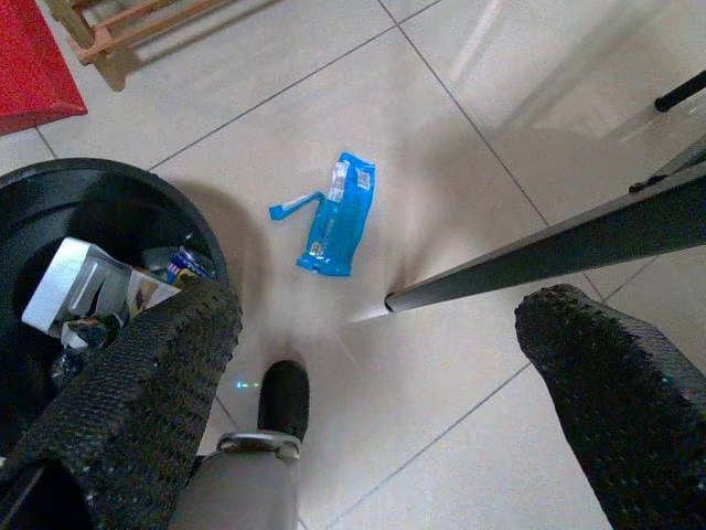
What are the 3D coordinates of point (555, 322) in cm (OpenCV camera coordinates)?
(4.2, 1.2, 8.9)

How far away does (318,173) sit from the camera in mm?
674

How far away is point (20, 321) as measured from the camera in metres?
0.521

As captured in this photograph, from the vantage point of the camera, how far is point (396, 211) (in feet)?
2.197

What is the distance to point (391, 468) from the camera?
620mm

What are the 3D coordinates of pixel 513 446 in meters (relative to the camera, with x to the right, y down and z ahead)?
(0.240, 0.270, 0.641)

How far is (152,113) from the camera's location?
64.4 centimetres

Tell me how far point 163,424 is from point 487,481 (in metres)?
0.673

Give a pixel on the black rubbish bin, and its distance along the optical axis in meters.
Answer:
(67, 187), 0.448 meters

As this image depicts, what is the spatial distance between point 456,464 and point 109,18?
0.783 m

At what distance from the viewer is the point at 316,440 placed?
0.615 m

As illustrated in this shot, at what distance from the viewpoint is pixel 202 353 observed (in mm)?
83

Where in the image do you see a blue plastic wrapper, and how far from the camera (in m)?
(338, 216), 0.646 m

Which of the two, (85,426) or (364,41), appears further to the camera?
(364,41)

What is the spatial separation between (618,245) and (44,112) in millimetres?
717

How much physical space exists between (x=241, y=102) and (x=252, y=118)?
0.100ft

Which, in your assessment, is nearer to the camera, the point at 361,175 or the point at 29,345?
the point at 29,345

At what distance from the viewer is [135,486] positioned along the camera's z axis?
0.061 metres
